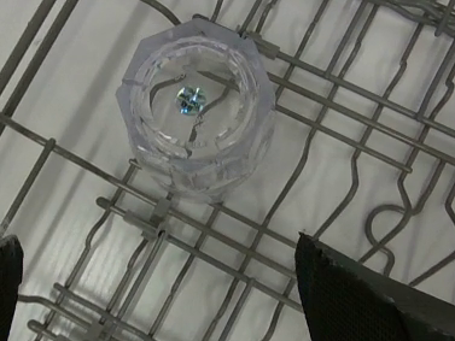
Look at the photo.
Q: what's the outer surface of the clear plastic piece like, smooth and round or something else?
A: It's faceted, with flat angled faces around the outside.
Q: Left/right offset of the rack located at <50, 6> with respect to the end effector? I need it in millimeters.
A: 52 left
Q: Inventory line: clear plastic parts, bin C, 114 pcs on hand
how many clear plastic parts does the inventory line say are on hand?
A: 114 pcs
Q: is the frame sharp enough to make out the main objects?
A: Yes, it's a bit soft and grainy but the main objects are easy to make out.
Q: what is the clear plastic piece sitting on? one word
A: Rack
